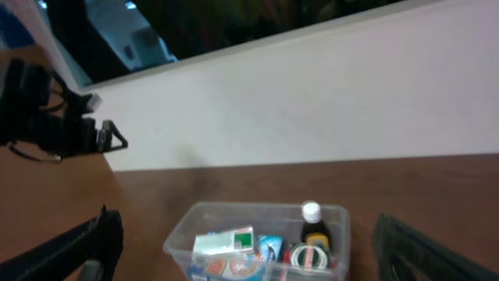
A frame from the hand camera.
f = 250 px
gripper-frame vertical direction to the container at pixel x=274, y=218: down
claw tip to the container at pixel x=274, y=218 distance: 0.419 m
